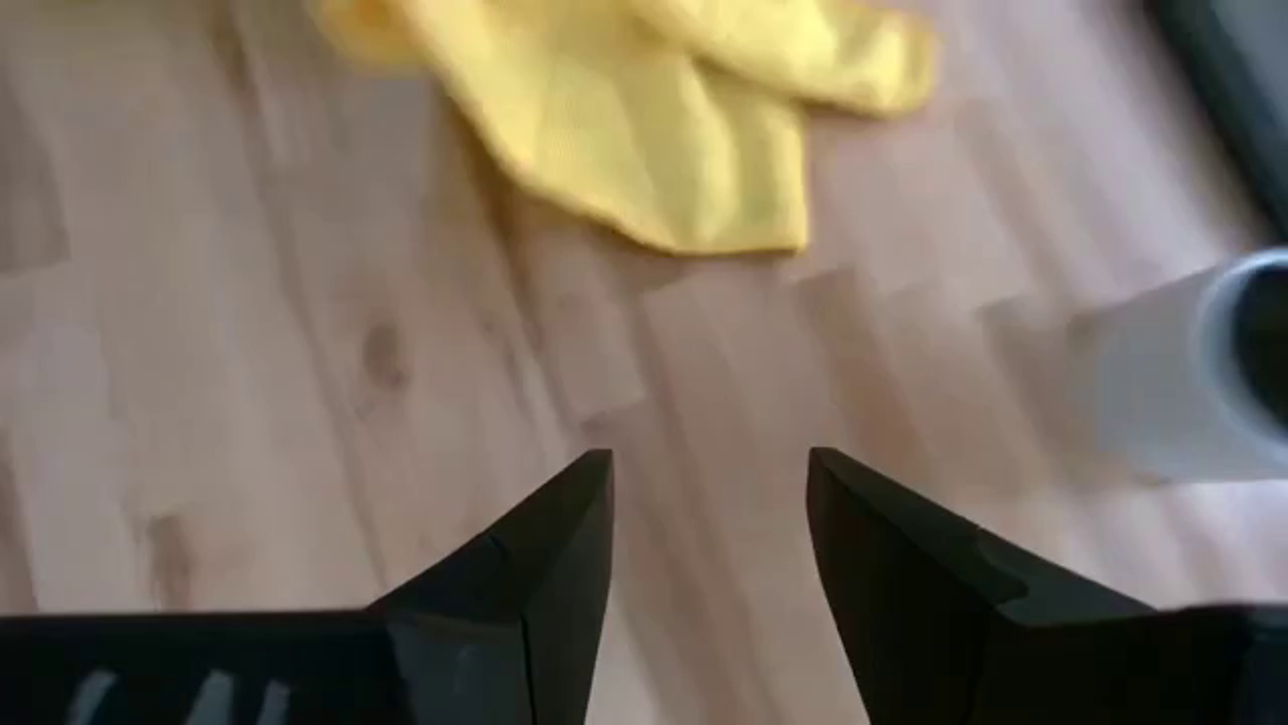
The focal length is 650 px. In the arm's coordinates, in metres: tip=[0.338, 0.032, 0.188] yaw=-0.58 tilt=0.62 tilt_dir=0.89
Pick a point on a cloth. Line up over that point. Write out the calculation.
Cloth: at (628, 97)
Where the gripper would land: (647, 515)
Gap right in the image ≈ -0.012 m
Gap up in the image ≈ 0.217 m
Image right, in the arm's axes = (cos(yaw), sin(yaw)) = (cos(-0.58), sin(-0.58)) = (0.836, -0.548)
Image up, in the arm's axes = (-sin(yaw), cos(yaw)) = (0.548, 0.836)
Move = gap right × image right + gap up × image up = -0.012 × (0.836, -0.548) + 0.217 × (0.548, 0.836) = (0.109, 0.188) m
Target = tip + move = (0.338, 0.032) + (0.109, 0.188) = (0.447, 0.220) m
Length of the move = √(0.109² + 0.188²) = 0.217 m
Lined up before moving (within 0.02 m)? 0.217 ≥ 0.02, so no
